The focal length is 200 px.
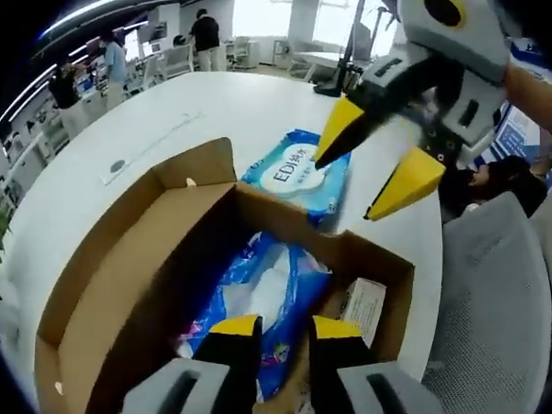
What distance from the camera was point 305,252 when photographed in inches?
6.15

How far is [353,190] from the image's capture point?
28.6 centimetres

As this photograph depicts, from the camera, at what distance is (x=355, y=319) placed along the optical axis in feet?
0.368

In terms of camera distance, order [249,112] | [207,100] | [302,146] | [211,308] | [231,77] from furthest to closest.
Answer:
[231,77]
[207,100]
[249,112]
[302,146]
[211,308]

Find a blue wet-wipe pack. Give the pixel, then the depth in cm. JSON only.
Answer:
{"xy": [299, 172], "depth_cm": 23.9}

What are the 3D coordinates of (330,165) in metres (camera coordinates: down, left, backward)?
(-0.055, -0.070, -0.250)

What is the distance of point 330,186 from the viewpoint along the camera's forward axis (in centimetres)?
22.9

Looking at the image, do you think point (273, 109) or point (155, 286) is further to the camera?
point (273, 109)

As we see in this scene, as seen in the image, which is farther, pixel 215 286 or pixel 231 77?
pixel 231 77

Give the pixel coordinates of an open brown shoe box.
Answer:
(135, 262)

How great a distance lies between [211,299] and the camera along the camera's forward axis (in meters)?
0.135

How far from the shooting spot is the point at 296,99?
0.522 m

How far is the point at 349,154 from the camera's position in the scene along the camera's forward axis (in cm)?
27.4

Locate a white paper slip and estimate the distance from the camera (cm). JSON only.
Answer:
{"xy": [362, 304], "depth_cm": 11.9}

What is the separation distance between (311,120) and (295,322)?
425 millimetres

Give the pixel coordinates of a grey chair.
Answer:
(490,328)

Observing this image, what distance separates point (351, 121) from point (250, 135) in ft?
0.957

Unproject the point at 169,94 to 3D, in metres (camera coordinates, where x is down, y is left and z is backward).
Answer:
(-0.434, 0.403, -0.587)

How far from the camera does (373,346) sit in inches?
4.02

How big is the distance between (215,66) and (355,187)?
3.579 m

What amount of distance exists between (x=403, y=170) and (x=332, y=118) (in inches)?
2.25
